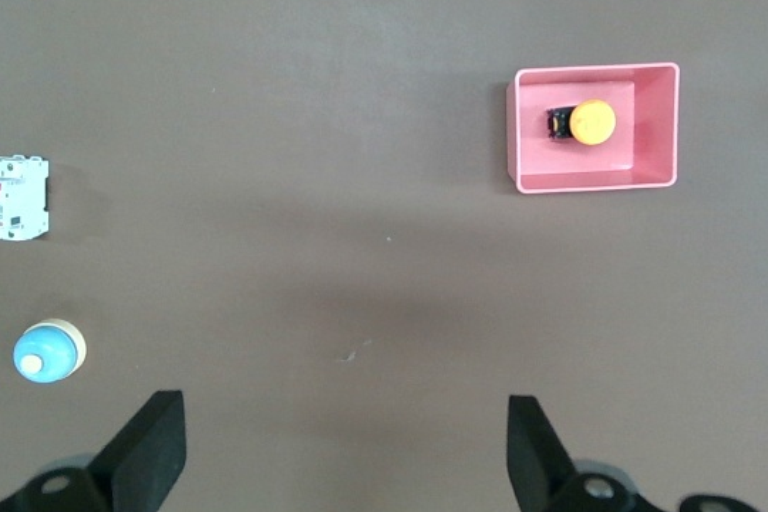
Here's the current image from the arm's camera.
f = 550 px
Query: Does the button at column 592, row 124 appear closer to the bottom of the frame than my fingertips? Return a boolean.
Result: False.
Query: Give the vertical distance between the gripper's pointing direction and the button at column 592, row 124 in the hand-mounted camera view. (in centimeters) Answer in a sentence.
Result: Looking through the wrist camera, the vertical separation between the gripper's forward line and the button at column 592, row 124 is 9.6 cm up.
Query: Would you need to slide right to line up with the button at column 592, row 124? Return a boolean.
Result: True
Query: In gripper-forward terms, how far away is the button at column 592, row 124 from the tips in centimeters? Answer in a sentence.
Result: The forward offset of the button at column 592, row 124 from the gripper's fingertips along the approach axis is 32.0 cm.
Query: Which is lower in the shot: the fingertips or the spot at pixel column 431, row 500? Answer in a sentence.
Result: In the shot, the spot at pixel column 431, row 500 appears lower than the fingertips.
